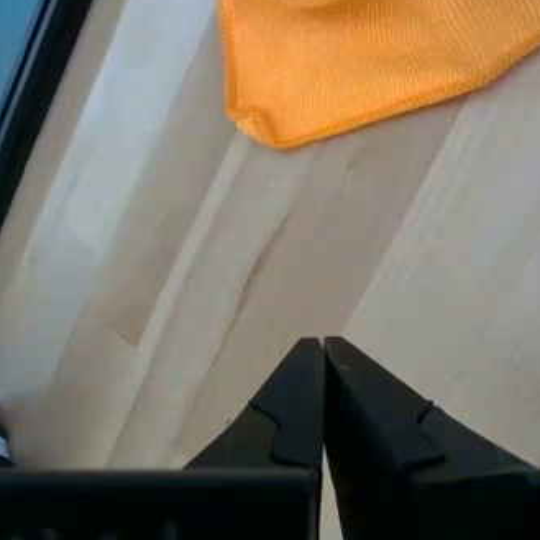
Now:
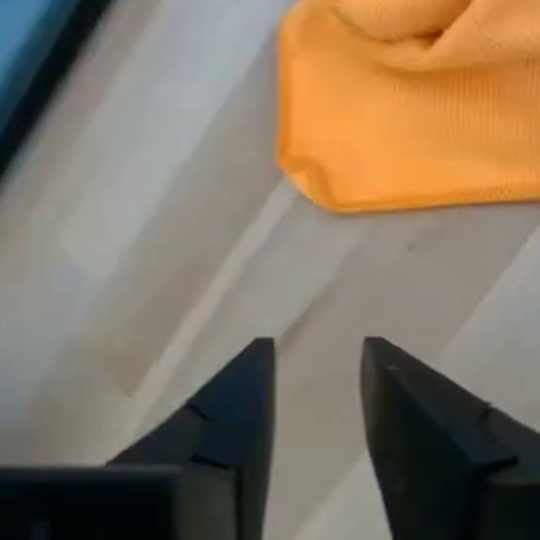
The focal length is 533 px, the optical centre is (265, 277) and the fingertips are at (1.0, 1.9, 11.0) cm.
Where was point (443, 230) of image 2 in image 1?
[375, 145]
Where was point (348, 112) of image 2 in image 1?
[280, 58]
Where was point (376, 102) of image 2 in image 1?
[297, 43]
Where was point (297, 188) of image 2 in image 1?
[249, 136]
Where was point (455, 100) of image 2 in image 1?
[358, 24]
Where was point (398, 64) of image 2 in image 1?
[307, 4]
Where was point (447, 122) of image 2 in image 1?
[356, 45]
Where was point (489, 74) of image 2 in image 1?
out of view
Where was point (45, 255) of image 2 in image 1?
[56, 234]
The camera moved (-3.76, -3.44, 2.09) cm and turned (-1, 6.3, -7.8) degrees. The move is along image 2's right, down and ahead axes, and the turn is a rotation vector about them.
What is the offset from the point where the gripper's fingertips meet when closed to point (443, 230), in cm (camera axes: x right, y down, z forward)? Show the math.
In image 1: (375, 145)
Lens distortion: small
With the camera's turn undone = (375, 145) rotated by (1, -6.3, 7.8) degrees = (333, 150)
Parallax in x = 333 − 443 = -110 px
Pixels from centre = 333 − 265 = 68 px
Depth = (focal length × move right − pixels from centre × move ahead) ÷ parallax = (533 × (-3.76) − 68 × 2.09) ÷ (-110) = (-2004.08 − 142.12) ÷ (-110) = -2146.2 ÷ (-110) = 19.5 cm
Right of the camera = (x − centre x) × depth ÷ focal length = (443 − 265) × 19.5 ÷ 533 = 6.5 cm
Down from the camera = (y − centre y) × depth ÷ focal length = (230 − 277) × 19.5 ÷ 533 = -1.7 cm
Offset = (right, down, depth) − fingertips = (6.5, -1.7, 19.5) − (1.0, 1.9, 11.0) = (5.5, -3.6, 8.5) cm
Between the fingers? no
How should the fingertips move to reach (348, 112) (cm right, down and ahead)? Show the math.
In image 1: (280, 58)
Lens distortion: small
With the camera's turn undone = (280, 58) rotated by (1, -6.3, 7.8) degrees = (252, 47)
Parallax in x = 252 − 348 = -96 px
Pixels from centre = 252 − 265 = -13 px
Depth = (focal length × move right − pixels from centre × move ahead) ÷ parallax = (533 × (-3.76) − (-13) × 2.09) ÷ (-96) = (-2004.08 − (-27.17)) ÷ (-96) = -1976.91 ÷ (-96) = 20.6 cm
Right of the camera = (x − centre x) × depth ÷ focal length = (348 − 265) × 20.6 ÷ 533 = 3.2 cm
Down from the camera = (y − centre y) × depth ÷ focal length = (112 − 277) × 20.6 ÷ 533 = -6.4 cm
Offset = (right, down, depth) − fingertips = (3.2, -6.4, 20.6) − (1.0, 1.9, 11.0) = (2.2, -8.3, 9.6) cm
Between the fingers? no
